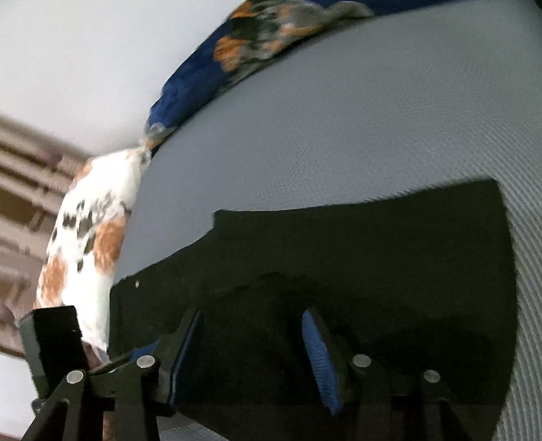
Find the depth of the point at (210, 169). Answer in centimeters.
38.3 cm
Checking: how far is the point at (229, 186) from my camera right now (centimeters)?
32.8 cm
Of the two, the point at (275, 277) and the point at (385, 340), which one is farther back?
the point at (275, 277)
Depth of the point at (97, 126) from the viewer (centimeters)?
71.5 cm
